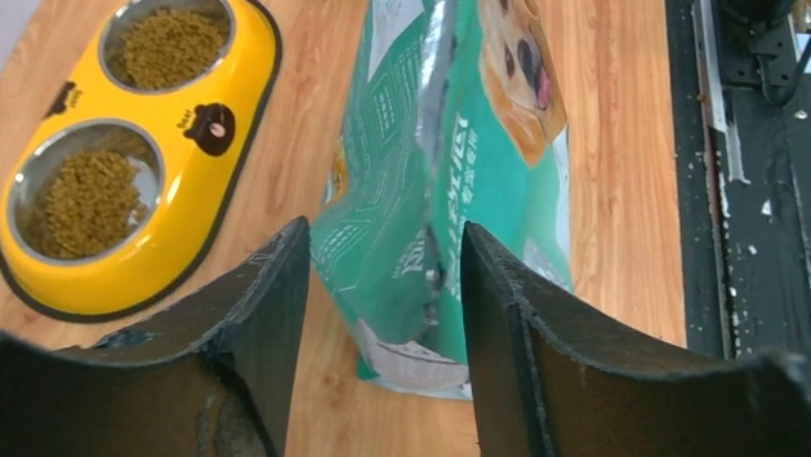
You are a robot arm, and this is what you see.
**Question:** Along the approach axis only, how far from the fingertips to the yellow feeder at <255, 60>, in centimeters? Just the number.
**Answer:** 35

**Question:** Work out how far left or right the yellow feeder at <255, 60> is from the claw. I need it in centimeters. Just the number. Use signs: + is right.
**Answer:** -13

